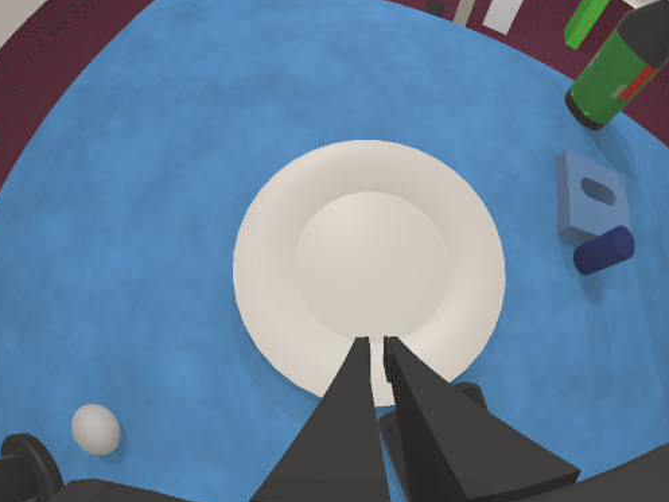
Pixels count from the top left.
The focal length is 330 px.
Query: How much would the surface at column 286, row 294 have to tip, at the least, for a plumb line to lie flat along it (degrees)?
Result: 69 degrees
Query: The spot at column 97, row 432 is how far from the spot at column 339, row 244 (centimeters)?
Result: 24.5 cm
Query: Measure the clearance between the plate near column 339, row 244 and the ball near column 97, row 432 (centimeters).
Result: 13.9 cm
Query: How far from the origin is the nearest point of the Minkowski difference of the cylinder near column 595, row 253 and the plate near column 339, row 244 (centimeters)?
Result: 8.9 cm
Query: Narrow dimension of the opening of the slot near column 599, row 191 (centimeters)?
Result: 2.3 cm
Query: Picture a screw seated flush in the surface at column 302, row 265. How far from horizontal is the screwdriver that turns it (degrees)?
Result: 90 degrees
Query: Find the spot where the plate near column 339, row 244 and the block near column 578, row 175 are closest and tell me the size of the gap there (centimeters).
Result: 7.6 cm
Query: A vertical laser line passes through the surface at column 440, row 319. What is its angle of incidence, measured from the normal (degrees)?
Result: 20 degrees
